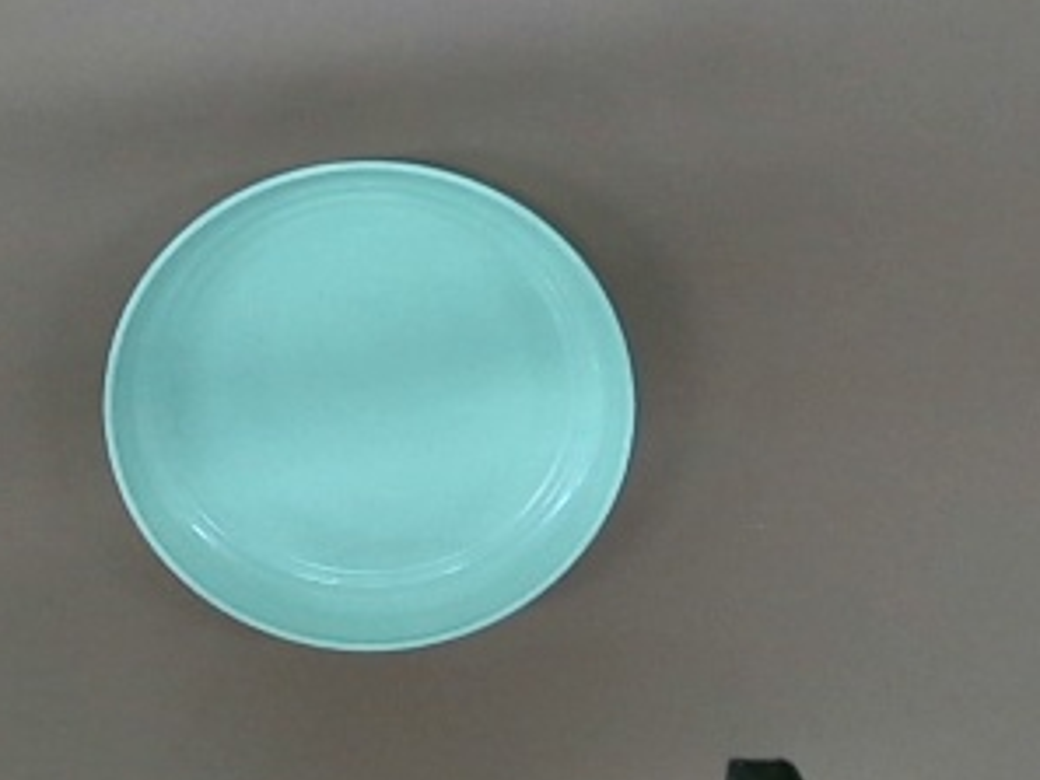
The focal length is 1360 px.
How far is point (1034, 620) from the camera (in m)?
0.569
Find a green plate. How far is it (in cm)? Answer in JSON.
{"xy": [369, 369], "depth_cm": 52.1}
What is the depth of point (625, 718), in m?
0.577
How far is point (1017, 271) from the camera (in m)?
0.524
